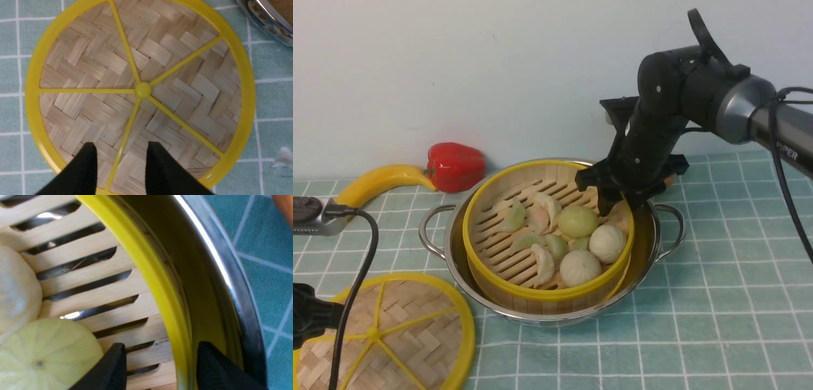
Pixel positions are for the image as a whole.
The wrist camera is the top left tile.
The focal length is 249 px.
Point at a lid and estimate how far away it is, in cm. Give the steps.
Location: (165, 51)
Endpoints: (25, 95), (254, 95)
Size in pixels = 254 - 25 = 229 px
Actual size ~ 21.2 cm
Depth = focal length * actual size / size in pixels = 249 * 21.2 / 229 = 23.1 cm
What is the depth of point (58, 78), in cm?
22.9
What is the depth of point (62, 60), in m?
0.230
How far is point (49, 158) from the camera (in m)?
0.230
